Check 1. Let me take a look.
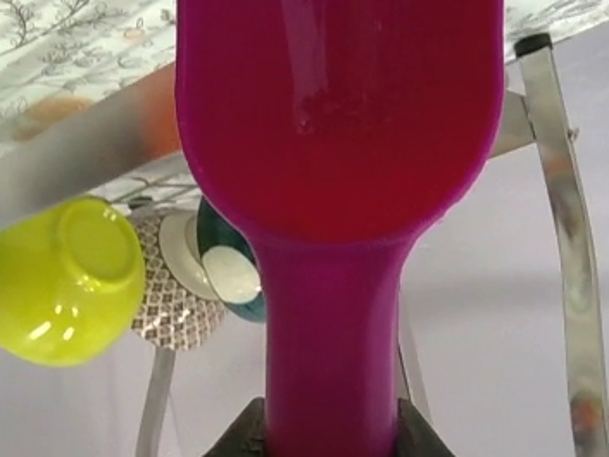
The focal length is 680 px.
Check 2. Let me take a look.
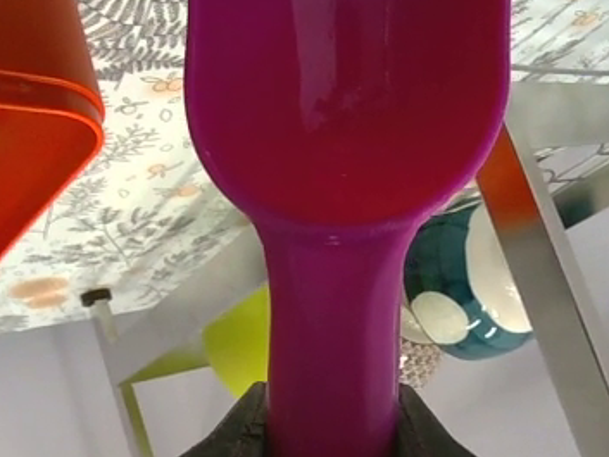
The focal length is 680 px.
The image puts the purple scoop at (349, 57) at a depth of 0.10 metres.
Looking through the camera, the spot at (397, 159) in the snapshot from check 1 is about 0.10 metres away.
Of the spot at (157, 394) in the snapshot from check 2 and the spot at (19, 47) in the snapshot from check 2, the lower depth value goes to the spot at (19, 47) in the snapshot from check 2.
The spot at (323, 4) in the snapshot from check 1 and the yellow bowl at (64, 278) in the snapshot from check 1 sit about 0.31 metres from each other.
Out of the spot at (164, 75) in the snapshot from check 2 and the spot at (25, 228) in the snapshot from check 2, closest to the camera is the spot at (25, 228) in the snapshot from check 2.
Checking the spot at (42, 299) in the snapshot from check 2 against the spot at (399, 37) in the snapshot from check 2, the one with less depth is the spot at (399, 37) in the snapshot from check 2.
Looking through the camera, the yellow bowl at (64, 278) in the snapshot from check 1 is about 0.37 metres away.
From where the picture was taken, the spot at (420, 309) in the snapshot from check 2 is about 0.44 metres away.
